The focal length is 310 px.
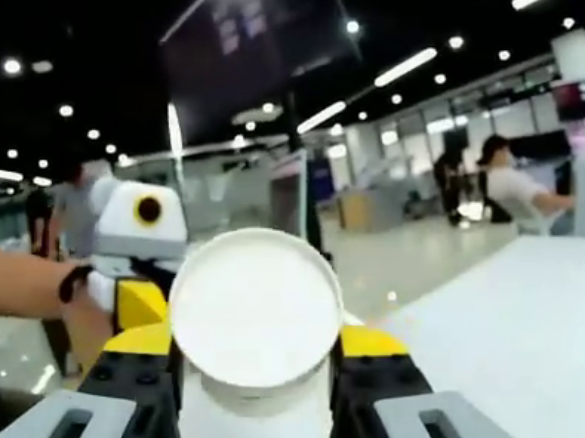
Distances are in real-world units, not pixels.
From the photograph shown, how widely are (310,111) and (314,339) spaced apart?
601.9 centimetres

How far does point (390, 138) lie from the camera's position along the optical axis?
534.4cm

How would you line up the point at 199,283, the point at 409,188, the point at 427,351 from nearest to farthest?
the point at 199,283
the point at 427,351
the point at 409,188

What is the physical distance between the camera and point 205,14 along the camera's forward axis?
64.4 cm

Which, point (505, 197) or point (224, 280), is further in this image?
point (505, 197)

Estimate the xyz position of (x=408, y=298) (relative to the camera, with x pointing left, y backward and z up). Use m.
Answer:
(-1.055, -2.659, -0.726)

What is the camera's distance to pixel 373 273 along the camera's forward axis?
11.529ft

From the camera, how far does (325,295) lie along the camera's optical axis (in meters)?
0.100

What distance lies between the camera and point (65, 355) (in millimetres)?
1555

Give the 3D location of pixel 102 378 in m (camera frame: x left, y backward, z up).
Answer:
(0.047, -0.064, -0.044)

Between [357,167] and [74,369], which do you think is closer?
[74,369]

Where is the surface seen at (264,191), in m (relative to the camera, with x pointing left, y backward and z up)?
(0.564, -6.302, 0.552)

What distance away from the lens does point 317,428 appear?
1.205 ft

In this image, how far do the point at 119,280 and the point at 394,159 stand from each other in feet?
18.401

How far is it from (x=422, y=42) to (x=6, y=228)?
8.135m

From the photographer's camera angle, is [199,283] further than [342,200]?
No

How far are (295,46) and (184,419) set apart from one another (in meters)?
0.669

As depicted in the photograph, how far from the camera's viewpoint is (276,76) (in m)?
0.566

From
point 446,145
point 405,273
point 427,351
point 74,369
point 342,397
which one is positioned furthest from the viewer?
point 446,145

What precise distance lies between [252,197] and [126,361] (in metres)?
6.279

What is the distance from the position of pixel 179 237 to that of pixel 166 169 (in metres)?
6.276

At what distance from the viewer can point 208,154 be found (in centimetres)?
628.8

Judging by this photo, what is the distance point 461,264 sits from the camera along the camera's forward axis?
304.8 centimetres
